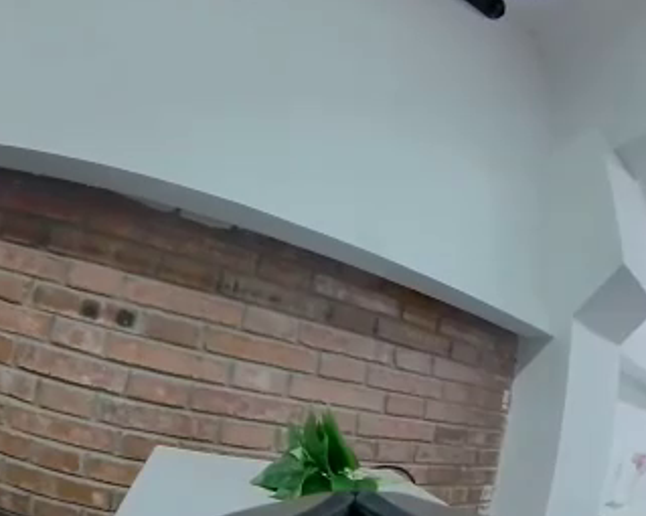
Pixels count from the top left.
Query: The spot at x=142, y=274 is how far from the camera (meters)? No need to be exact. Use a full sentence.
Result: Along the camera's viewing axis, the spot at x=142, y=274 is 0.56 meters out.
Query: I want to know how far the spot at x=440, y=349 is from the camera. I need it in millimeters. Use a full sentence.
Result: Looking through the camera, the spot at x=440, y=349 is about 741 millimeters away.
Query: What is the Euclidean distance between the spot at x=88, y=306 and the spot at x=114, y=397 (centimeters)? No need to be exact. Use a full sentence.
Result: The straight-line distance between the spot at x=88, y=306 and the spot at x=114, y=397 is 18 centimeters.
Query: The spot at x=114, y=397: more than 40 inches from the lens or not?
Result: No
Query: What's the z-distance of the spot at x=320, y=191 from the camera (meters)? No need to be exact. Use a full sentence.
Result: The spot at x=320, y=191 sits 0.59 meters from the camera.
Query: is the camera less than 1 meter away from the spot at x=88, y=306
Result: Yes
